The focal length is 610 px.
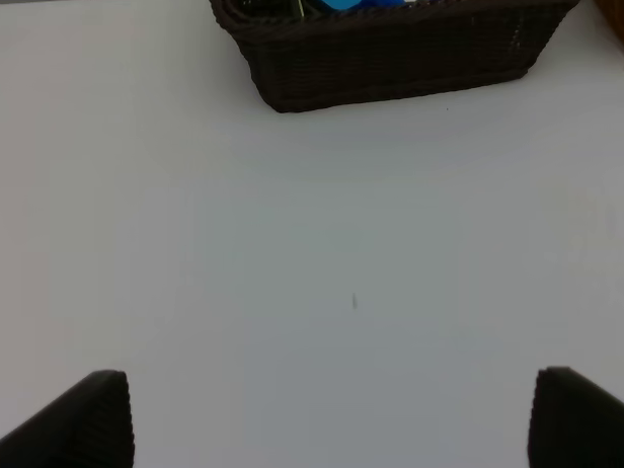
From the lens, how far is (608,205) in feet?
1.562

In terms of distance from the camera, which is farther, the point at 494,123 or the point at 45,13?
the point at 45,13

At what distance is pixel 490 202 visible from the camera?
479 millimetres

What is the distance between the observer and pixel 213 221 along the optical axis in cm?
47.2

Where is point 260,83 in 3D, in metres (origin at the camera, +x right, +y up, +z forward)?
(-0.042, 0.124, 0.508)

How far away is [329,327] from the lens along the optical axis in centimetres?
41.6

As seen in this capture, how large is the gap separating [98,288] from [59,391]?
0.077 meters

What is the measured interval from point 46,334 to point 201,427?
128 millimetres

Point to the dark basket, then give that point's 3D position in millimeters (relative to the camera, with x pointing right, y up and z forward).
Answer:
(390, 54), at (62, 142, 490)

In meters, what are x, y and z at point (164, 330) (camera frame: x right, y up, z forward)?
(-0.100, -0.066, 0.417)

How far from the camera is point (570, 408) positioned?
105 millimetres

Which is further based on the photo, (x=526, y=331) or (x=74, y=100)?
(x=74, y=100)

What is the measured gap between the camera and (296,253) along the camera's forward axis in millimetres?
453

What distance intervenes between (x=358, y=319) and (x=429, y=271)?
65 mm

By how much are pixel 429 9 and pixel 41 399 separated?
0.374m

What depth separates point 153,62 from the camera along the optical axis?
22.92 inches

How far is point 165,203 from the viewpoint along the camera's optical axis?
1.584 feet

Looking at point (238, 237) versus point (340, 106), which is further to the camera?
point (340, 106)
